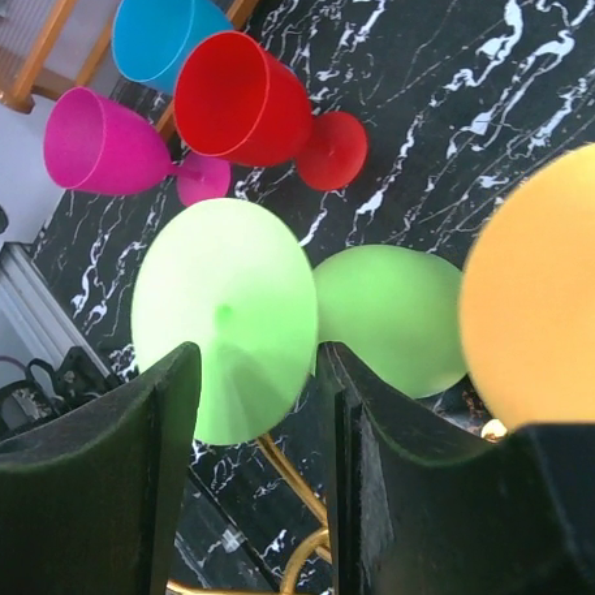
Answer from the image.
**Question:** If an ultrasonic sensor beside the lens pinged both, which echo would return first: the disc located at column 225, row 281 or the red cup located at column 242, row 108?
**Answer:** The disc

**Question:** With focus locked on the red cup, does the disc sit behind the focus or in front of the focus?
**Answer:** In front of the focus

